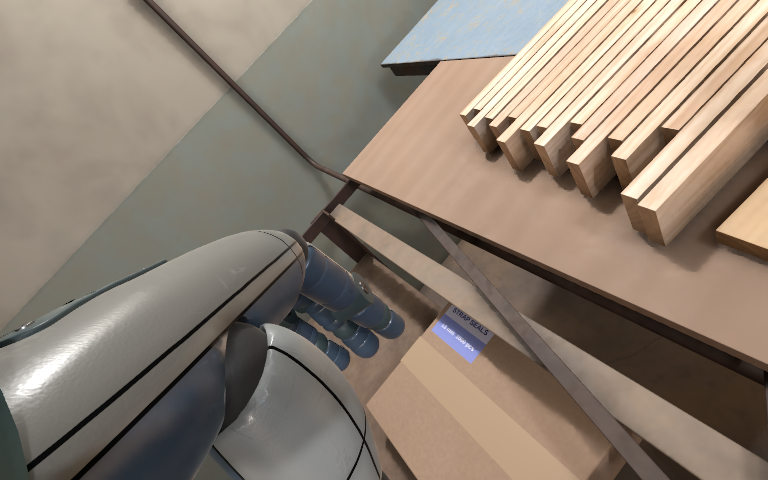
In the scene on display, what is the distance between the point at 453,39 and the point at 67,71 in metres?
0.858

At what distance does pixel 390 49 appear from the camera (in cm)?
121.1

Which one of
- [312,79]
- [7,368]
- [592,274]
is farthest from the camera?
[312,79]

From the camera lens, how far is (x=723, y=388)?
2.894 ft

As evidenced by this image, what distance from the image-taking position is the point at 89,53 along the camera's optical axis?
86.9 centimetres

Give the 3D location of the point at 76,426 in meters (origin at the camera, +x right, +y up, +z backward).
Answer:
(-0.038, -0.023, -0.049)

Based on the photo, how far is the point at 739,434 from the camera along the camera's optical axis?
2.708ft

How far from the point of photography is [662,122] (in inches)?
14.82

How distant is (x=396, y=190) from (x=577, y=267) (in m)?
0.352

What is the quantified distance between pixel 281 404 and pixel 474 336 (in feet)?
1.678

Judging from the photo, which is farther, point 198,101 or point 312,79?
point 312,79

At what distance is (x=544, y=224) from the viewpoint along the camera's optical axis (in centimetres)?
45.7

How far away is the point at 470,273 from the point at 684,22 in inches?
14.35

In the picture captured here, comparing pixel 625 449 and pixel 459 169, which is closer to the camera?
pixel 625 449

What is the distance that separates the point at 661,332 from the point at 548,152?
0.729ft

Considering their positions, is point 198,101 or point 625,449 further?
point 198,101

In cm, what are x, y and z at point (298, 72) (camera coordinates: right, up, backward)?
(-23.8, 46.7, -109.8)

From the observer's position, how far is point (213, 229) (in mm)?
1119

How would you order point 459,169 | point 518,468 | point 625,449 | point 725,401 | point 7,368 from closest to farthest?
1. point 7,368
2. point 625,449
3. point 518,468
4. point 459,169
5. point 725,401

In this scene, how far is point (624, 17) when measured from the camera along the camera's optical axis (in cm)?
49.9

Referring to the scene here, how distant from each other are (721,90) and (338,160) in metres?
1.000

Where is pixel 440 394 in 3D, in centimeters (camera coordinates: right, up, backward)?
(7.6, -20.9, -53.4)

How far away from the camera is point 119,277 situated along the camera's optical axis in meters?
1.038
